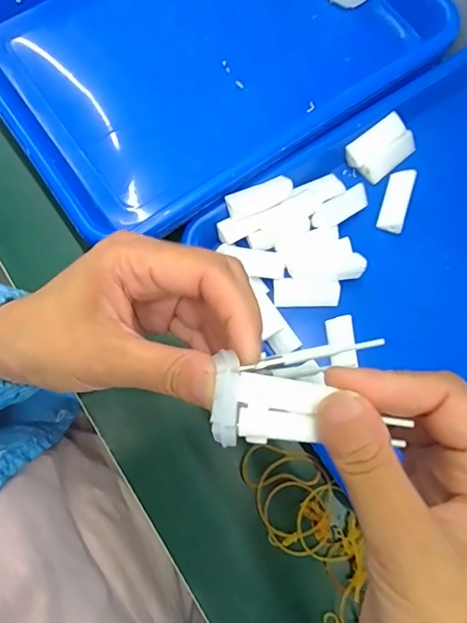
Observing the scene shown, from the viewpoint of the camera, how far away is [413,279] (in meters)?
0.338

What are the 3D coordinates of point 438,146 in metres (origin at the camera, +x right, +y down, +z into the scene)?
(0.165, -0.133, 0.369)

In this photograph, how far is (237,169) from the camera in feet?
1.030

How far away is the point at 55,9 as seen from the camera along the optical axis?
1.261 feet

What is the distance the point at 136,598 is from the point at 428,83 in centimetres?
42.2

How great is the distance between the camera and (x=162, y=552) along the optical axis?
14.01 inches

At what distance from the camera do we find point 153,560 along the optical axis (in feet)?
1.115

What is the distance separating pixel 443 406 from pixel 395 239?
0.695ft

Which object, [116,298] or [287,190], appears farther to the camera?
[287,190]

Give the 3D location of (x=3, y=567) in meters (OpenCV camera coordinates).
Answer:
(-0.103, 0.115, 0.205)

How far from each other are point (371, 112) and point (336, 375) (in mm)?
253

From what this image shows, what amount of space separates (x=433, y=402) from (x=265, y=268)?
18.0 cm

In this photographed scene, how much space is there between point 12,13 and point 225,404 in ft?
1.255

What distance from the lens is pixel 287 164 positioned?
0.334m

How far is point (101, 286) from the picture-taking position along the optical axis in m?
0.191

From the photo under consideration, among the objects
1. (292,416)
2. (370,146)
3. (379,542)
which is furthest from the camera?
(370,146)

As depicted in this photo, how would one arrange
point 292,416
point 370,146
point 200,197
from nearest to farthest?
point 292,416 → point 200,197 → point 370,146

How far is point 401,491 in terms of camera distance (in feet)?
0.487

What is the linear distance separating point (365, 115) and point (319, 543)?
30.3 cm

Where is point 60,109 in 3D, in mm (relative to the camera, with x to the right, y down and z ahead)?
(-131, -153, 348)

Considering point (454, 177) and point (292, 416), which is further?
point (454, 177)

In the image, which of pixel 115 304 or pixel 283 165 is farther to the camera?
pixel 283 165

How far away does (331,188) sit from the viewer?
1.092 feet
